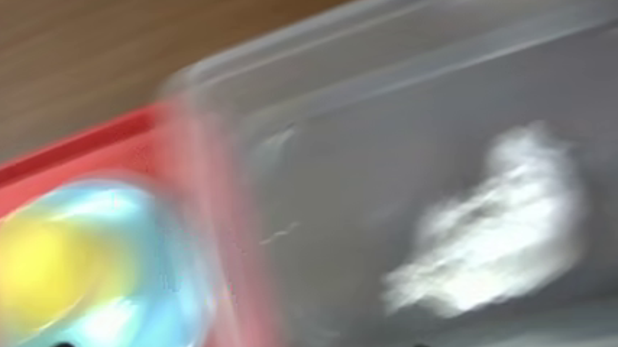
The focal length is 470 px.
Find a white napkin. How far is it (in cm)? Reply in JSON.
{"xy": [495, 230], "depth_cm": 28.6}
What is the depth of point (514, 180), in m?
0.287
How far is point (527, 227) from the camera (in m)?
0.281
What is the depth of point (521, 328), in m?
0.274
